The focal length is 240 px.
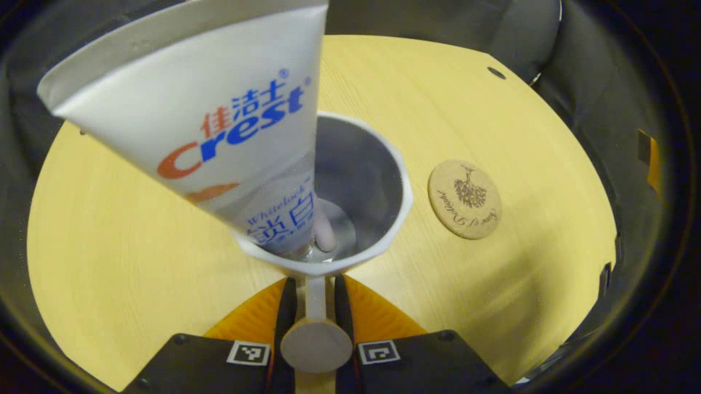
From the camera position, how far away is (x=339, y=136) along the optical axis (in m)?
0.126

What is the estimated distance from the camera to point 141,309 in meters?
0.133

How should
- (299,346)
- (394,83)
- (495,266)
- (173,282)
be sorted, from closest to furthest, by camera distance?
(299,346), (173,282), (495,266), (394,83)

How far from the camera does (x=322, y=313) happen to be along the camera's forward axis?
9.4 centimetres

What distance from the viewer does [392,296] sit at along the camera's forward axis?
0.195 m

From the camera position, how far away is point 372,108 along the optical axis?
0.954 feet

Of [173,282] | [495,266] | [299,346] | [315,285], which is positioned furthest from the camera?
[495,266]

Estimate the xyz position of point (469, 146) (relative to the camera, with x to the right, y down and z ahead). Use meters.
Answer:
(0.173, -0.077, 0.294)

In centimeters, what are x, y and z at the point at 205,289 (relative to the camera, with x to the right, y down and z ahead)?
(-12.5, 9.8, 16.4)

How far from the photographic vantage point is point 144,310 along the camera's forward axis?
0.134m

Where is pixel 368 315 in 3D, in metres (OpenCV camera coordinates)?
(0.011, 0.064, 0.098)

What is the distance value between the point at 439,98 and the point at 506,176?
17.4 cm

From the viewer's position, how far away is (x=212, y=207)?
0.060 m

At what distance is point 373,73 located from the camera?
12.95 inches

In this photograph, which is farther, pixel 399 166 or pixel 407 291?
pixel 407 291

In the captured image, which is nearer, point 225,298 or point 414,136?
point 225,298

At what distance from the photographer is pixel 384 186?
0.427 ft

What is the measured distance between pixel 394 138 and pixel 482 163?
0.137 meters

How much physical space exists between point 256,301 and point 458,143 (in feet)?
1.018

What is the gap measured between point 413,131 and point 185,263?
0.312 m

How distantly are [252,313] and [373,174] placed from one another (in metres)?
0.107

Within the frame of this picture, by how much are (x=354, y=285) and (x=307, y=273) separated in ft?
0.138

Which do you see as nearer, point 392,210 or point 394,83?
point 392,210
